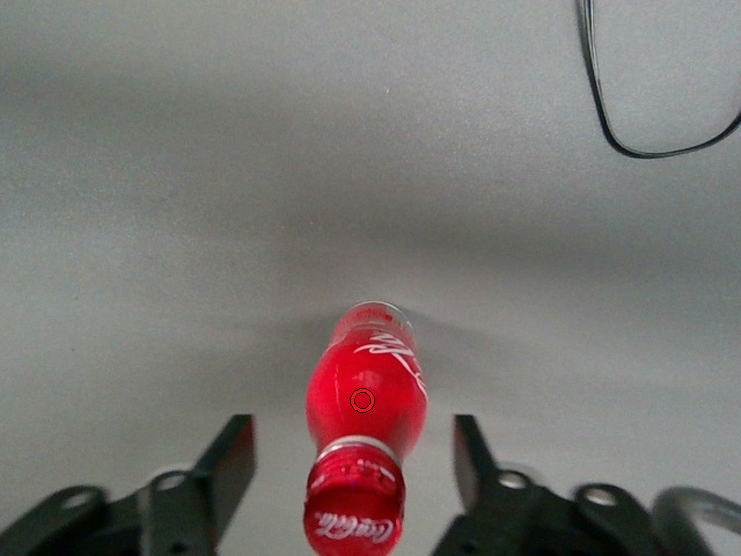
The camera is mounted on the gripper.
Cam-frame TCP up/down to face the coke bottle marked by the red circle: up
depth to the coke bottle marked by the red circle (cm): 15
